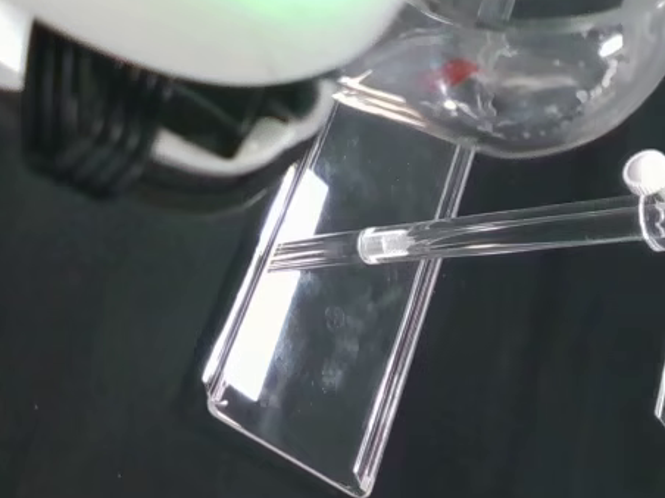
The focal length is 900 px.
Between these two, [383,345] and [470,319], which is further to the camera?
[470,319]

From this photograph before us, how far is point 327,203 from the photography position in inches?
15.02

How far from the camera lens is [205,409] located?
33.1cm

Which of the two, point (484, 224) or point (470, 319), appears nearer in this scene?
point (484, 224)

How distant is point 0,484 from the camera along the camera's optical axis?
0.274 metres

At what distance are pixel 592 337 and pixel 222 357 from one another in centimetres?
28.0

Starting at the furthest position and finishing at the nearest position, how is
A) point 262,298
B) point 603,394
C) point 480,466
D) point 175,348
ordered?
1. point 603,394
2. point 480,466
3. point 262,298
4. point 175,348

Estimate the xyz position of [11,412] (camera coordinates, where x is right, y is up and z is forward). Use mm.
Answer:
(-99, -50, 279)

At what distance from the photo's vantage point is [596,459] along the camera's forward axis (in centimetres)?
52.7

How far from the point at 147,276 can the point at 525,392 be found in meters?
0.245

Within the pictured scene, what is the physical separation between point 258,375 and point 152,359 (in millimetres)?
47

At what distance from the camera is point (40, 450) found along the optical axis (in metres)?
0.285

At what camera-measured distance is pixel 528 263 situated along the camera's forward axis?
49.4 cm

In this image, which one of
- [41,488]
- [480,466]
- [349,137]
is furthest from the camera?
[480,466]

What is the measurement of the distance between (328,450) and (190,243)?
0.348ft

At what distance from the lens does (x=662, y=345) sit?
600 millimetres

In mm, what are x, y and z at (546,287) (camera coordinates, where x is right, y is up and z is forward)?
(120, -22, 505)

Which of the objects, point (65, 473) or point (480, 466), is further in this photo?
point (480, 466)

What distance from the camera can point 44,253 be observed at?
29.1cm

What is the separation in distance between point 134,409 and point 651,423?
0.388m

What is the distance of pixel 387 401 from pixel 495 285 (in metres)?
0.108

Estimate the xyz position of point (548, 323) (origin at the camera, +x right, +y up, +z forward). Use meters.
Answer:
(0.121, -0.042, 0.503)

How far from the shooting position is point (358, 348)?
0.387 metres
